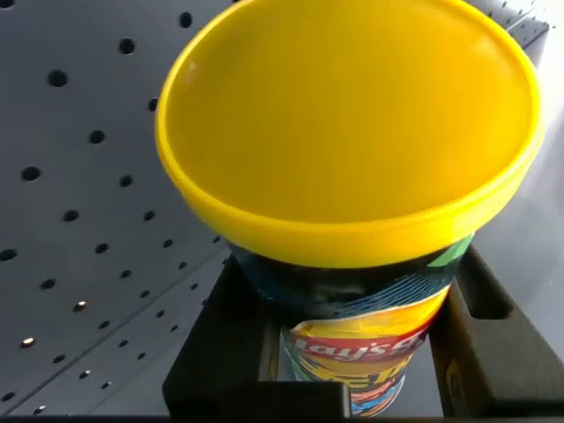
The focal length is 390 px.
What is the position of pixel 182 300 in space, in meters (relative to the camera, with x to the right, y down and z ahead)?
(-0.067, 0.061, 0.272)

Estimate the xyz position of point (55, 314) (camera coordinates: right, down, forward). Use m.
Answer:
(-0.122, 0.056, 0.220)

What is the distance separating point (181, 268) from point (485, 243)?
0.733ft

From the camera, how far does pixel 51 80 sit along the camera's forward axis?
0.521 feet

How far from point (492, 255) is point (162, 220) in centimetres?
23.3

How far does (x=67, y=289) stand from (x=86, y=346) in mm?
49

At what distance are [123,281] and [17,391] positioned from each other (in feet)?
0.267

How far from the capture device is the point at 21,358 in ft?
0.724

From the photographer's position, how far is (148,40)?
0.567ft

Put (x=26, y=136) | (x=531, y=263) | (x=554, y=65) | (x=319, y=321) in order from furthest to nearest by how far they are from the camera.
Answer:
(x=554, y=65) → (x=531, y=263) → (x=26, y=136) → (x=319, y=321)

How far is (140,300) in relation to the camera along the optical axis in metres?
0.251

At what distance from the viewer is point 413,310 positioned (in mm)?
73

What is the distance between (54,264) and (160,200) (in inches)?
2.35

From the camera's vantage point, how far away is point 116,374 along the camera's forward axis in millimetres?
269

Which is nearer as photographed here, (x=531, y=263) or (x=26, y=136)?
(x=26, y=136)

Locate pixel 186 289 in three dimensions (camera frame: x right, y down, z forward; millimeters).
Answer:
(-64, 53, 269)

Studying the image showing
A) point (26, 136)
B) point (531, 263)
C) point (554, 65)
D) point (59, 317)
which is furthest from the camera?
point (554, 65)

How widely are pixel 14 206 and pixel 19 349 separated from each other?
0.088 m

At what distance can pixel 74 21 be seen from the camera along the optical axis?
15.3cm

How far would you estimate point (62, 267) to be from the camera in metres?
0.208

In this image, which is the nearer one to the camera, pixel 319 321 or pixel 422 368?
pixel 319 321

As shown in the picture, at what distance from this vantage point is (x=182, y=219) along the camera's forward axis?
23.7 cm

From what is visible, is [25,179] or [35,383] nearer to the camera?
[25,179]
